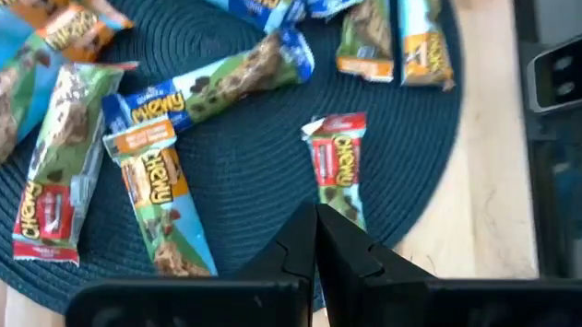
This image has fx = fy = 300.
Operator: For this image, determine the depth of the surface at (x=427, y=109).
Robot: 8.8 inches.
Operator: More than 4.2 inches between the camera and the surface at (x=190, y=245)? (Y/N)
Robot: Y.
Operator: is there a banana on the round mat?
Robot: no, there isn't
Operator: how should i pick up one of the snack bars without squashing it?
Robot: grip it gently across the middle
Operator: What's the camera depth reading for the red-labelled bar near (x=338, y=169)?
Robot: 7.6 inches.
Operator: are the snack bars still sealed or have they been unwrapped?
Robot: still in their wrappers
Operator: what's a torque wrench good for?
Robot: it lets you tighten a bolt to a set amount of torque so it's not too loose or too tight.
Operator: Depth to the surface at (x=246, y=222), please.
Robot: 7.7 inches.
